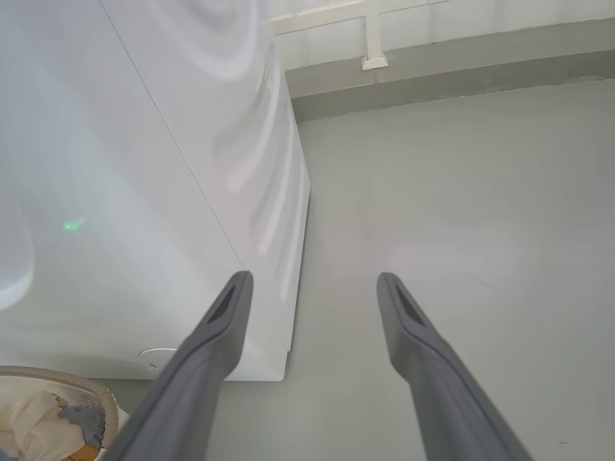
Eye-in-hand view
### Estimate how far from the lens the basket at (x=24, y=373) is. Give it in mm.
352 mm from the camera.

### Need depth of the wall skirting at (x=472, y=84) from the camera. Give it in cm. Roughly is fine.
Somewhere near 88 cm.

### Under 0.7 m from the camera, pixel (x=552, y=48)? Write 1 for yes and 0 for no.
0

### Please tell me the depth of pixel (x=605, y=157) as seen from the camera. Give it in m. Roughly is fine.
It's roughly 0.62 m from the lens.

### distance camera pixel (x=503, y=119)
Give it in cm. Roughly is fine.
79 cm.

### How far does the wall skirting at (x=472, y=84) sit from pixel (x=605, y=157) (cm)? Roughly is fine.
Around 39 cm.

